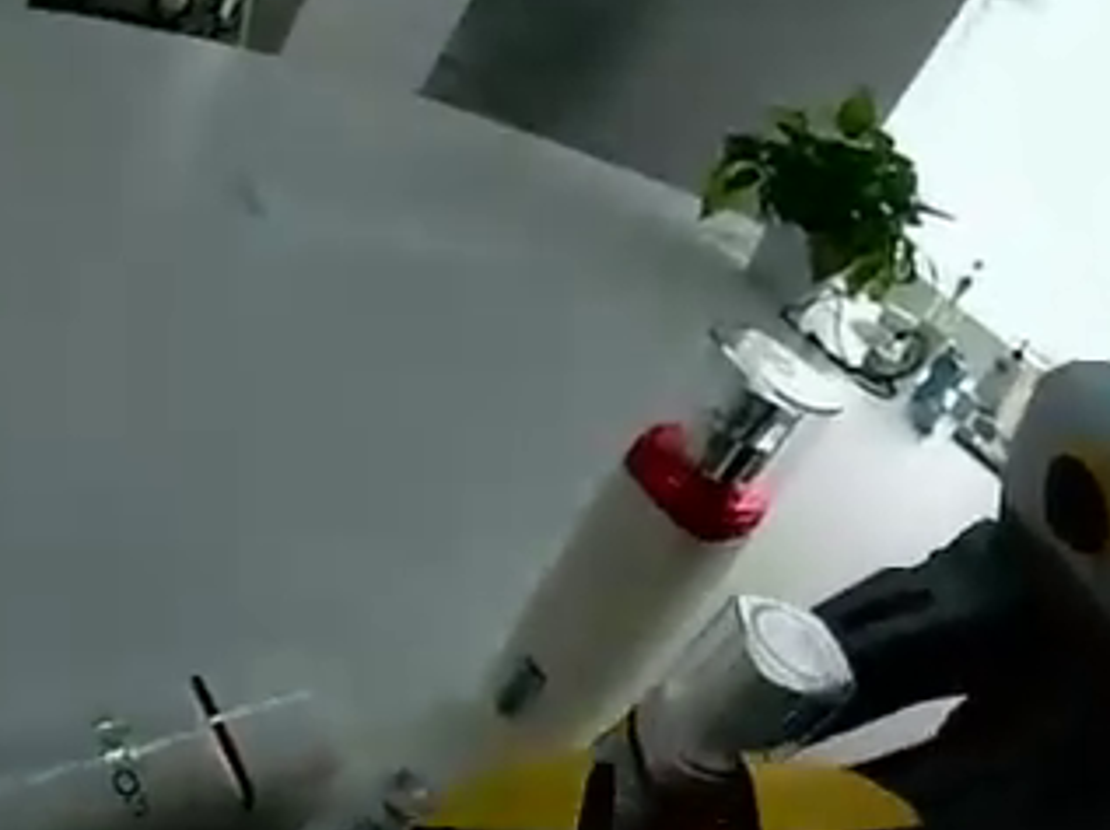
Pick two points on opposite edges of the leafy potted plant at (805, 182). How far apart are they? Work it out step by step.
Real size: about 31.7 cm
Edges: (777, 121), (857, 293)
Size in the image = sqrt((857 - 777)^2 + (293 - 121)^2) = 190 px
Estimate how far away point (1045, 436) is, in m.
0.150
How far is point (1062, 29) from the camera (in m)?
2.058
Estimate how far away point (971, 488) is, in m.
0.916
